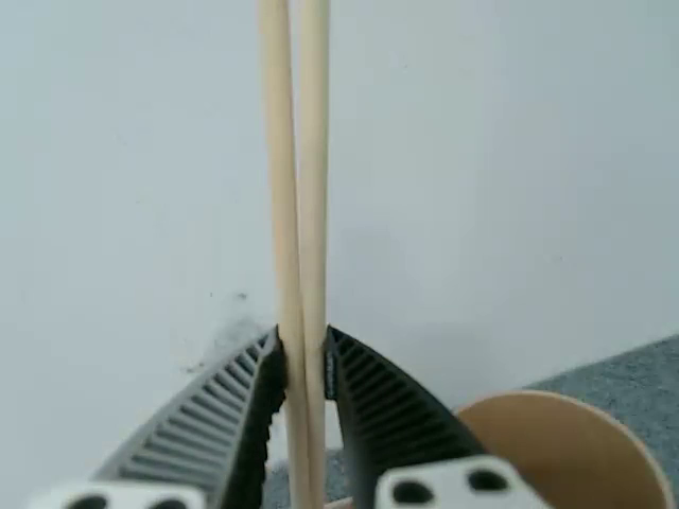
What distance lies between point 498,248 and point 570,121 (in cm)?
9.3

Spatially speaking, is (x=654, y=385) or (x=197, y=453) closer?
(x=197, y=453)

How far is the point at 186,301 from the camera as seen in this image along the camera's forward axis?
12.14 inches

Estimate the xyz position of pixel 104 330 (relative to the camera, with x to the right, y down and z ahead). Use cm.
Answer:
(-15.0, 4.6, 30.7)

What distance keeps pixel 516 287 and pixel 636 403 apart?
11.6cm

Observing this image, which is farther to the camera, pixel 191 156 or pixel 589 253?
pixel 589 253

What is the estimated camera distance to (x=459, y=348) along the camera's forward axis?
0.382m

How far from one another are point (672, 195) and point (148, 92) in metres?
0.353

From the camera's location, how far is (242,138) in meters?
0.260

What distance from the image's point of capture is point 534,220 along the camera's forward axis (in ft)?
1.090

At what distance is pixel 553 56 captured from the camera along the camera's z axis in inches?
10.83

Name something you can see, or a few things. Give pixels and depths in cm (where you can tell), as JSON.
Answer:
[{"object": "paper cup", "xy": [563, 445]}, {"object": "plain white wall", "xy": [509, 158], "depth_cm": 30.3}]

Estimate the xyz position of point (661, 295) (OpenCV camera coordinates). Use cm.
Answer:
(25.9, 3.0, 38.5)

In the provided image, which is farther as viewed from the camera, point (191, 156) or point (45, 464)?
point (45, 464)

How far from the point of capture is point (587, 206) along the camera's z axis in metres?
0.335

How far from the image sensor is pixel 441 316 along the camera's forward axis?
363 mm

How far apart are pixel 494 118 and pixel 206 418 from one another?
0.839ft

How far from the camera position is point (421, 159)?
0.290m
